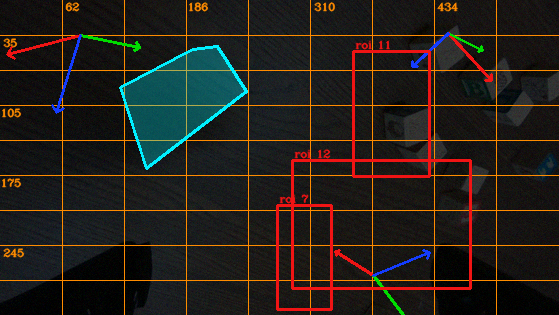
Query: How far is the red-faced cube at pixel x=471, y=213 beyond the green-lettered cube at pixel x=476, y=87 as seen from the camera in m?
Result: 0.044
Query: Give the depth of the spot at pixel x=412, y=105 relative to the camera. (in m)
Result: 0.276
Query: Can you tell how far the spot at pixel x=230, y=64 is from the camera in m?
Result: 0.218
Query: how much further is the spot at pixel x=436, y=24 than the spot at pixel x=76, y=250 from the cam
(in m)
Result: 0.050
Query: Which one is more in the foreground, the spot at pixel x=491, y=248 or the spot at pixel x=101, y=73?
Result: spot at pixel x=101, y=73
